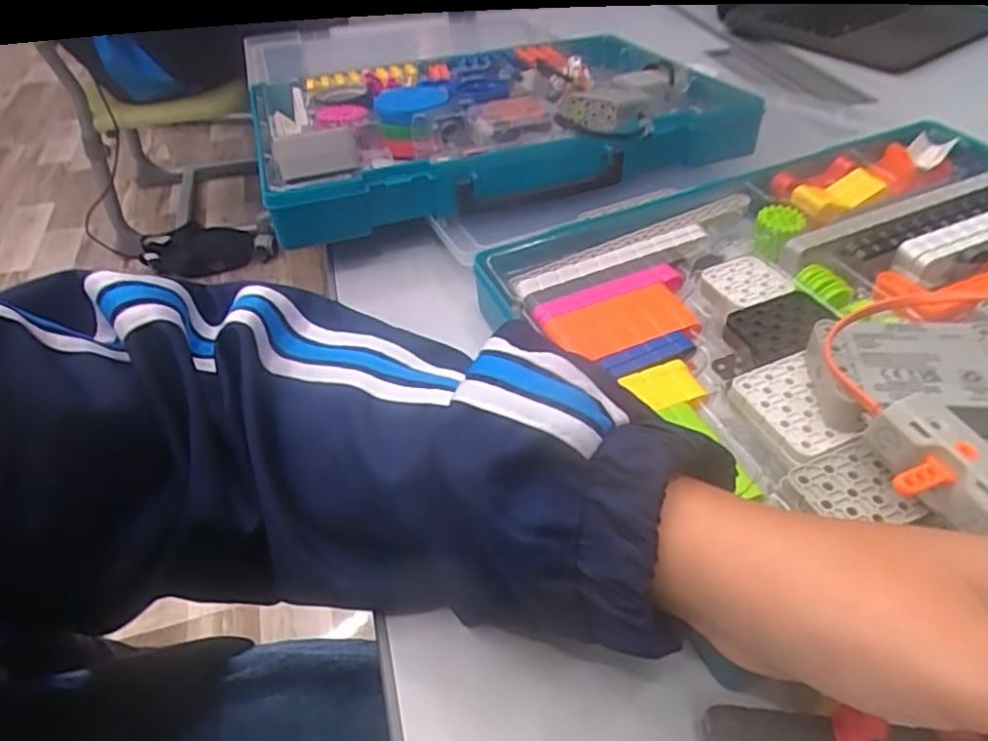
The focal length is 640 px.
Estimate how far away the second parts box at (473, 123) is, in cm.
51.4
